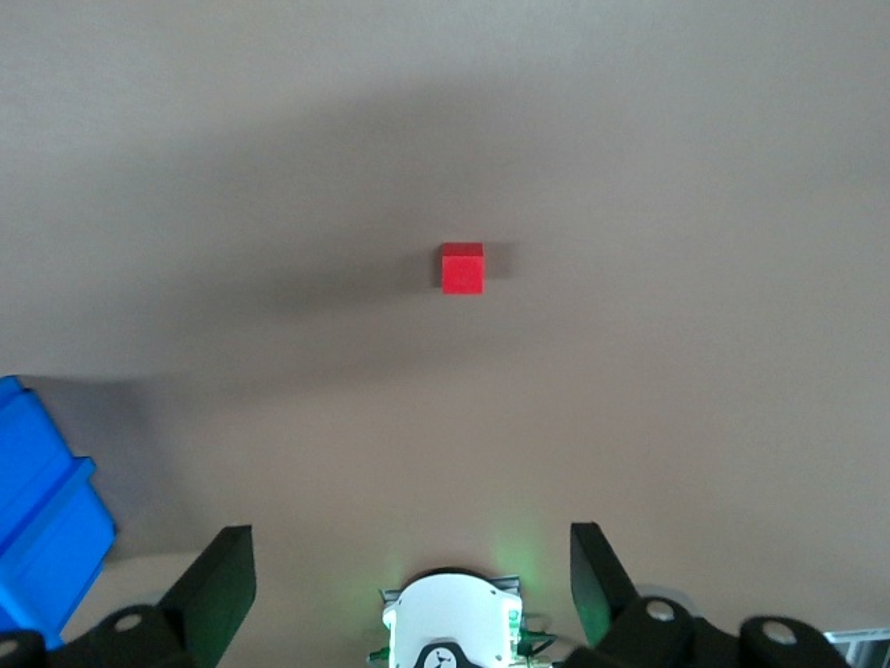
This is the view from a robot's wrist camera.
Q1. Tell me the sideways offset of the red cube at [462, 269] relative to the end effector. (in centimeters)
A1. right: 2.5

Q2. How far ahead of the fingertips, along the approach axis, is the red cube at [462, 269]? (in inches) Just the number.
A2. 12.1

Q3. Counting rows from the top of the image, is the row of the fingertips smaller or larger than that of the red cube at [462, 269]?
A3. larger

